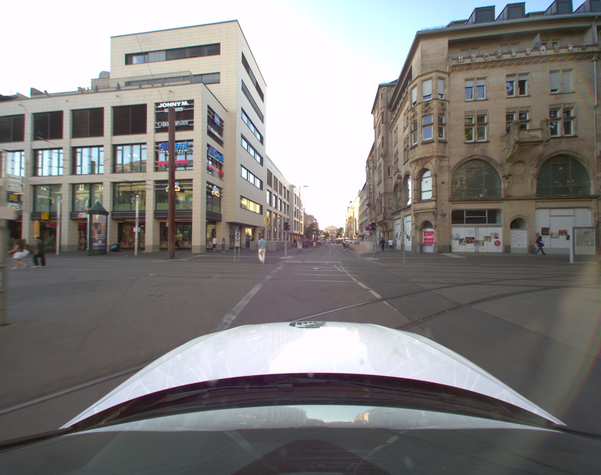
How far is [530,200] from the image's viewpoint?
66.5 ft

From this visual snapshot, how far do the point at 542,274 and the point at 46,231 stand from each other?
5363cm

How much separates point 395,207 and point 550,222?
15.4 m

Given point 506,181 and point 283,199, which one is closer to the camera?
point 506,181

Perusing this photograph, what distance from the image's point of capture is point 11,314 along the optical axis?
13.1 feet

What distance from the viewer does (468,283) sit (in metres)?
8.60

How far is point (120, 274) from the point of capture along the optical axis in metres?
10.5

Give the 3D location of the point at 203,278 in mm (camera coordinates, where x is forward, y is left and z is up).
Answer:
(9301, 4165, -1746)

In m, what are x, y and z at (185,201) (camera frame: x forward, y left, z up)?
(70.86, 37.71, 10.70)

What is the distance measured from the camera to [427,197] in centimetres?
2228

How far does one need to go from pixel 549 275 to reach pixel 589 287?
315cm

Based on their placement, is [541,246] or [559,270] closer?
[559,270]

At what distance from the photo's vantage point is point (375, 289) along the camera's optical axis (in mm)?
7350

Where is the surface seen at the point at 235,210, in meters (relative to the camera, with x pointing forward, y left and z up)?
(29.82, 9.15, 3.30)

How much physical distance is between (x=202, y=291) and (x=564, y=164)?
101 ft

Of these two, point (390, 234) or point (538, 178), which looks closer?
point (538, 178)

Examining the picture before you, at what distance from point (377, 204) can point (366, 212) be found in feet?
72.7

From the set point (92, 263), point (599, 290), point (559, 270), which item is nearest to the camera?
point (599, 290)

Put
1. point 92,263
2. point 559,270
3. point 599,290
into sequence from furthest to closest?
point 92,263, point 559,270, point 599,290

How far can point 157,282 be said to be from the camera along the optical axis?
27.4 feet

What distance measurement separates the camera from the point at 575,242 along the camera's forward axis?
1508cm

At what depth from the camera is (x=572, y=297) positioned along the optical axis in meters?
6.30

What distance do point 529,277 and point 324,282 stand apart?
9.49 metres
